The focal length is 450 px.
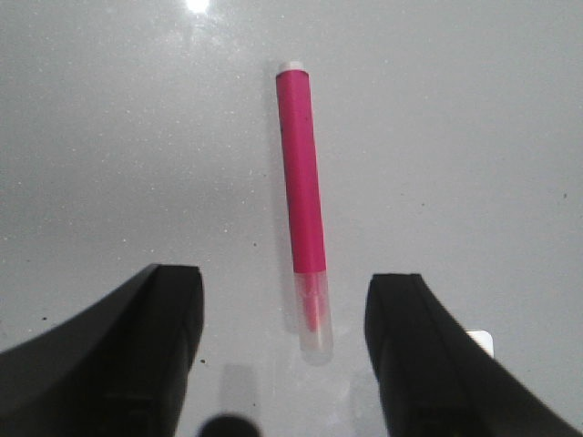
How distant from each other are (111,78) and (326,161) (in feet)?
0.358

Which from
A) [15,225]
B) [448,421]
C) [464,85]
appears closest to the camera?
[448,421]

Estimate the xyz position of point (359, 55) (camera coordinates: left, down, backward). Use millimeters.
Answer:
(-33, -71, -223)

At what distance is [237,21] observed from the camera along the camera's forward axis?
219 mm

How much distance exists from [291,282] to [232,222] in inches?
1.57

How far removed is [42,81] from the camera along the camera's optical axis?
0.210m

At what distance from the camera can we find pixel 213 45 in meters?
0.217

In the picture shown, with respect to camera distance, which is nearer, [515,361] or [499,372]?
[499,372]

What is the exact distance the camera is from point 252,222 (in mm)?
213

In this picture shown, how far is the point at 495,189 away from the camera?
224 millimetres

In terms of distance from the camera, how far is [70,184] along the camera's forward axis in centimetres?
20.8

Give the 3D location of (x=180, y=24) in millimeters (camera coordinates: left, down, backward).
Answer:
(54, -84, -217)

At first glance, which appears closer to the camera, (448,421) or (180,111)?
(448,421)

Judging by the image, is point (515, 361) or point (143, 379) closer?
point (143, 379)

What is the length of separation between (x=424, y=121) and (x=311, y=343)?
122 mm

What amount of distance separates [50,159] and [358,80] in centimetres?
15.1

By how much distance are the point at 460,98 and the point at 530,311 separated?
0.363ft

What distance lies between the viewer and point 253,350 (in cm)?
20.9

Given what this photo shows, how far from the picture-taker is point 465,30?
0.228 meters

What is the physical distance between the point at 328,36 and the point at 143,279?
16.3 cm

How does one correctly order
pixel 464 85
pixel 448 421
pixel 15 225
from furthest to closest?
pixel 464 85 > pixel 15 225 > pixel 448 421

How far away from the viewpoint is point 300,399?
0.210 m

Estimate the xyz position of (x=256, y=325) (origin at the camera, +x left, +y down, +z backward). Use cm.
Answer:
(1.7, 6.0, -21.0)
